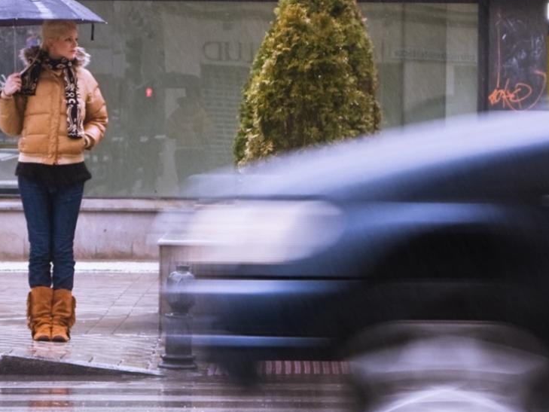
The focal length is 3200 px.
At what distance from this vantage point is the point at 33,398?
1755 centimetres

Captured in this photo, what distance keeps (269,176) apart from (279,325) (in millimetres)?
812

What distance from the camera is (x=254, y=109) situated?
26.2 m

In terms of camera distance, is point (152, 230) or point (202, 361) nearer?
point (202, 361)

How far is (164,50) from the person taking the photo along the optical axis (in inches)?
1430

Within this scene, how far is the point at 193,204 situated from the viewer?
35918 mm

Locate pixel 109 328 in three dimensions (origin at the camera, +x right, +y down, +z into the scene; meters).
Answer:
(-1.20, 0.90, 23.35)

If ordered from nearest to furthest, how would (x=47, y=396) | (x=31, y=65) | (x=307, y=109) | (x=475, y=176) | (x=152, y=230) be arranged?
(x=475, y=176)
(x=47, y=396)
(x=31, y=65)
(x=307, y=109)
(x=152, y=230)

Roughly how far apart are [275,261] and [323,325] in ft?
0.91

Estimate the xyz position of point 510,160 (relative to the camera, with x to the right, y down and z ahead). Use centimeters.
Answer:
(76, -15, 1034)

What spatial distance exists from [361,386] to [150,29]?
25.7 meters

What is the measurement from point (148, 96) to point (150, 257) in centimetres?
188

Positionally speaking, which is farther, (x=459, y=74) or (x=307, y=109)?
(x=459, y=74)

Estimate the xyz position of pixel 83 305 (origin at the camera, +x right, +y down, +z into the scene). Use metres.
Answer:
(-1.58, 0.82, 26.41)

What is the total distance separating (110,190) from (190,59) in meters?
1.76

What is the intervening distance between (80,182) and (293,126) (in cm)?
475

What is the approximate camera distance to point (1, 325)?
906 inches

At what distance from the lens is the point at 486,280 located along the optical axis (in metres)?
10.4

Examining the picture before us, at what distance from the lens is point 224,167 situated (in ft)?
120

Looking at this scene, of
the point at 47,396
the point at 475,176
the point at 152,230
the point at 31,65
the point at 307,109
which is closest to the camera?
the point at 475,176

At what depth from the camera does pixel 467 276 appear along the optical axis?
34.2ft

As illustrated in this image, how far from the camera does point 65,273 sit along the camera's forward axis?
21.3 meters
